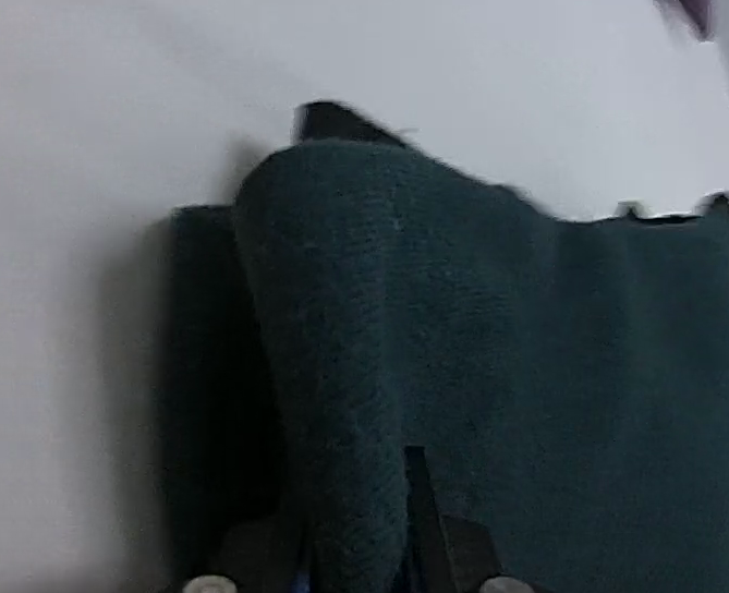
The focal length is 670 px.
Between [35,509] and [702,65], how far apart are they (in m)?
0.966

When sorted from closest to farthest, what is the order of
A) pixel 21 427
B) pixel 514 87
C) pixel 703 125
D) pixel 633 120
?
pixel 21 427
pixel 514 87
pixel 633 120
pixel 703 125

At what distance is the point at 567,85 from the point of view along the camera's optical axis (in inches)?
13.97

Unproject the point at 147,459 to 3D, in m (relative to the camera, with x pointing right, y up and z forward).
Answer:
(-0.040, -0.030, 0.118)

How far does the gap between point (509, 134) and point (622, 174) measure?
157 millimetres

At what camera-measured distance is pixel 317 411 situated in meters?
0.099

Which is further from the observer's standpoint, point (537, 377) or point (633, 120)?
point (633, 120)

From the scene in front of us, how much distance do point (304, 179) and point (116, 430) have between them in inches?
2.22

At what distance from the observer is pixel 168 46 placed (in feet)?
0.473

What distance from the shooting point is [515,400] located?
0.492ft

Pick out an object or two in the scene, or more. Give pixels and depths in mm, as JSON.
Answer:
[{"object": "garment", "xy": [457, 321], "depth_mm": 137}]

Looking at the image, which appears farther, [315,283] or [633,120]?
[633,120]

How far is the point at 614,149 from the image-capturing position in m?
0.390

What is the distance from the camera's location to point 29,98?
0.375 feet

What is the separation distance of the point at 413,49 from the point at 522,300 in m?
0.117

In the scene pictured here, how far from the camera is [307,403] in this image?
0.100 meters

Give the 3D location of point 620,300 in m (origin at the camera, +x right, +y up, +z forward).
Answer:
(0.076, -0.001, 0.191)

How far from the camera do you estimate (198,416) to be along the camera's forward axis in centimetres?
12.4
